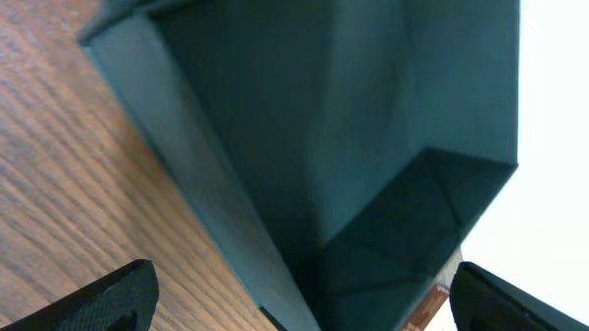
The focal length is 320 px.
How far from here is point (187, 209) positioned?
0.546 ft

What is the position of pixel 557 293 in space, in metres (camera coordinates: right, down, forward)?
(0.309, 0.150, 0.366)

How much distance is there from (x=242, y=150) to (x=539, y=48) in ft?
0.709

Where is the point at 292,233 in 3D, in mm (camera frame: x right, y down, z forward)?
(-1, 45, 213)

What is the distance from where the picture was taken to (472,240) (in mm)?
408

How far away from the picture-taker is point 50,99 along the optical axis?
0.123 m

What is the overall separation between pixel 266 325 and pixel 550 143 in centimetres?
26.5

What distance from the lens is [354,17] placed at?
7.88 inches

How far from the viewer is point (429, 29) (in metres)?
0.217

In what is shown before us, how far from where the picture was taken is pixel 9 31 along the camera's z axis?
112mm

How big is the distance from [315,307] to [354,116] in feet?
0.416

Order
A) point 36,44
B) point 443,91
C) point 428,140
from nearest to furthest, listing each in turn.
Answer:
1. point 36,44
2. point 443,91
3. point 428,140

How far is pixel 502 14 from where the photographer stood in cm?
18.0

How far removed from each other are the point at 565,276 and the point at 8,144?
0.475 metres

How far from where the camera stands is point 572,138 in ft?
0.791

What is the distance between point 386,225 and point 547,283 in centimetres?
28.7

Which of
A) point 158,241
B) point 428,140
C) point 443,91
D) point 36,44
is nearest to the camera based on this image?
point 36,44

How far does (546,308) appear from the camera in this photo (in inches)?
2.52

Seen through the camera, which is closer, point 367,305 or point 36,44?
point 36,44

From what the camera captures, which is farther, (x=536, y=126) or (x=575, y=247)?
(x=575, y=247)

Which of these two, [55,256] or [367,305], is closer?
[55,256]

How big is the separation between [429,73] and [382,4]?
63 mm

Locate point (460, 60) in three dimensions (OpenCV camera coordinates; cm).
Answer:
(11.3, -7.1, 21.4)
